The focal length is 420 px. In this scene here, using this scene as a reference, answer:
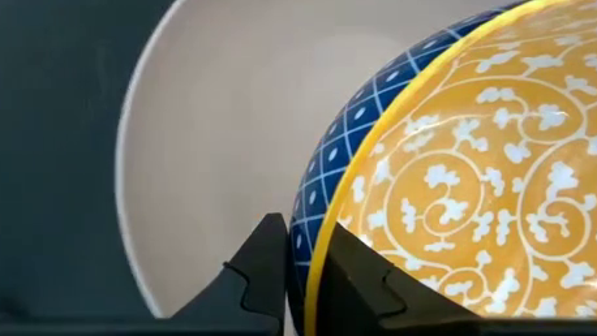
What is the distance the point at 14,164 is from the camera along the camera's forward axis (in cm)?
19.7

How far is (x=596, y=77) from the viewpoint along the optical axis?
4.76 inches

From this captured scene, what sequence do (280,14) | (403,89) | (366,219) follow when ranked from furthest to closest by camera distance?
(280,14), (366,219), (403,89)

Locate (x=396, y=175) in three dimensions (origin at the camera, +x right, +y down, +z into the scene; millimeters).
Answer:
(27, 2, 123)

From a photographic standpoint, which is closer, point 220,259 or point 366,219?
point 366,219

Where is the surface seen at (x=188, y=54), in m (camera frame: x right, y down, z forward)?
(-0.046, -0.047, 0.170)

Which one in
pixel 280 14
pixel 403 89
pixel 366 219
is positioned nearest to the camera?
pixel 403 89

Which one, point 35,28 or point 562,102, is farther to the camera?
point 35,28

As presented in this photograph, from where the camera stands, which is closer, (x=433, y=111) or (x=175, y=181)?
(x=433, y=111)

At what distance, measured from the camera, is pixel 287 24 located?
0.646 ft

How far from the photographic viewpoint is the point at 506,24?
0.278ft

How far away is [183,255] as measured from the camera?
0.192m

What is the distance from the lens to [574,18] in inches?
3.89

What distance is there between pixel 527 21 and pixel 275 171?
139 mm

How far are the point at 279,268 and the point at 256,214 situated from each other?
0.139 m

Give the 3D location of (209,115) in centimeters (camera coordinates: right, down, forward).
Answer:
(-4.2, -2.5, 19.7)

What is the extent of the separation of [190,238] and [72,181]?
68mm

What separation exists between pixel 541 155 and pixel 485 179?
18 millimetres

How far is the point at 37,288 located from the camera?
0.646 ft

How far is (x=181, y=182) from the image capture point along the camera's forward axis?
19.8 cm

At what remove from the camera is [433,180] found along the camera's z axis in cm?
12.7

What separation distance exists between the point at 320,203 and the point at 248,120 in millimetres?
132
